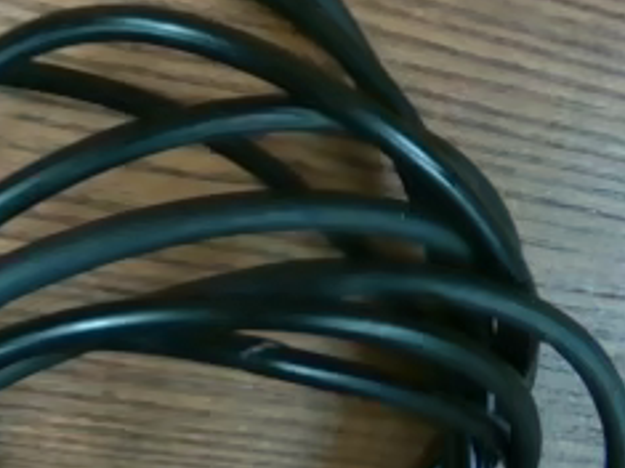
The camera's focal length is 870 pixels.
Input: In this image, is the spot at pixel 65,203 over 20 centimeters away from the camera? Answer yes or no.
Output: no
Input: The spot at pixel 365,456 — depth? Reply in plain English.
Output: Maybe 12.8 centimeters.
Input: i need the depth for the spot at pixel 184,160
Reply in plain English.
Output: It's roughly 11.1 centimeters from the lens.
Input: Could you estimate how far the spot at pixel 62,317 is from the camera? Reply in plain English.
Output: The depth is 9.0 centimeters.
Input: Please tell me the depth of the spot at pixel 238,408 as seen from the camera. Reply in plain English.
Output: 12.1 centimeters, roughly.
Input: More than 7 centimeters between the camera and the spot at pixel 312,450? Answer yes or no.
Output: yes
